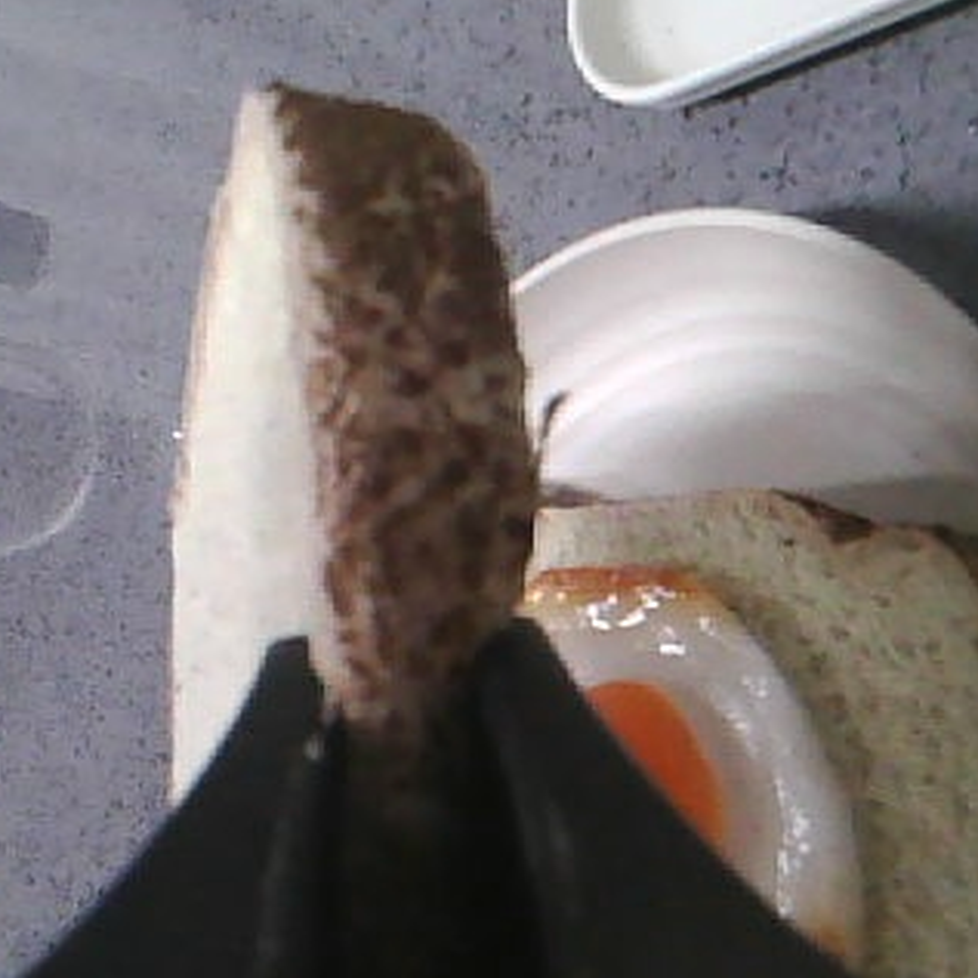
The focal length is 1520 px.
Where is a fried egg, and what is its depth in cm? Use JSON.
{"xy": [671, 671], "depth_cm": 22.5}
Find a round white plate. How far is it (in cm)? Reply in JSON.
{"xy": [714, 347], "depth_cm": 26.2}
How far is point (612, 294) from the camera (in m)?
0.277
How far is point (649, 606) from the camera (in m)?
0.233
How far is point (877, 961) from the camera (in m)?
0.195
